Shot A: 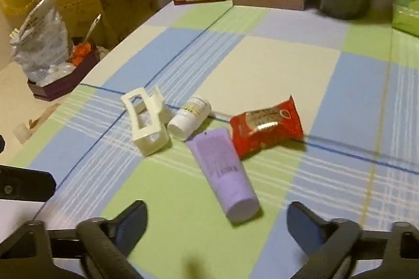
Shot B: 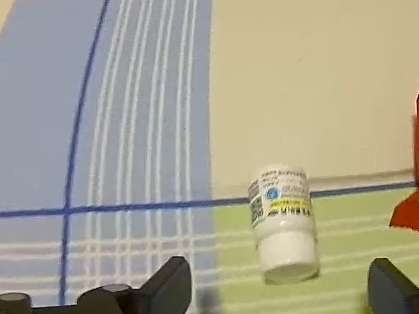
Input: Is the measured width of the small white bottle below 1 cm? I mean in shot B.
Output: no
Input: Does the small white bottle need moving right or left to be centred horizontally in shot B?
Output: left
